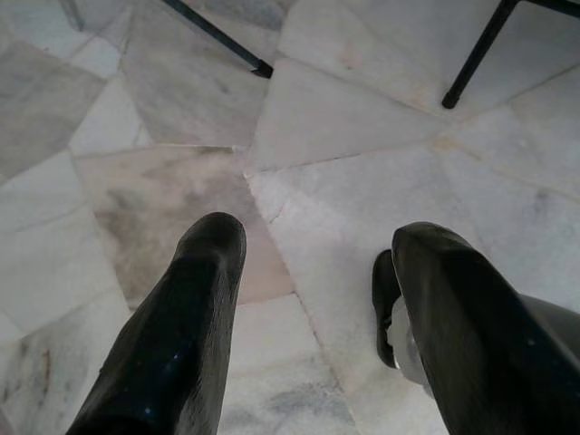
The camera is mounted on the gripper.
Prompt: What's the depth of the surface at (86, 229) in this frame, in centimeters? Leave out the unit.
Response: 72.2

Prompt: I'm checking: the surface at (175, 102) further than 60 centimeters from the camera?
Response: yes

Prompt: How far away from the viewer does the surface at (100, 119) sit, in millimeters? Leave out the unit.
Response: 745

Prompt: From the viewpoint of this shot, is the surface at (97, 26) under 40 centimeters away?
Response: no

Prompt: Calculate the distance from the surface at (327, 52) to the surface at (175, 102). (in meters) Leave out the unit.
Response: 0.309

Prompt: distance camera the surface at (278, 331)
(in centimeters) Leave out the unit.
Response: 64.7

